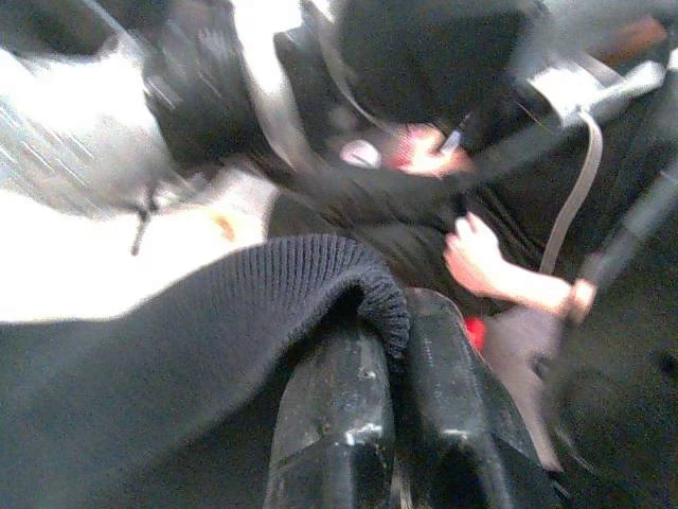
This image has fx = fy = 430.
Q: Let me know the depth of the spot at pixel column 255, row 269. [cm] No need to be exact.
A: Approximately 9cm.
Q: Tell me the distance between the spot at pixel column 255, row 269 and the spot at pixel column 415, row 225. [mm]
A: Around 843mm, point to point.
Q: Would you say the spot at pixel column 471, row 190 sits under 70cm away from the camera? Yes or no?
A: No
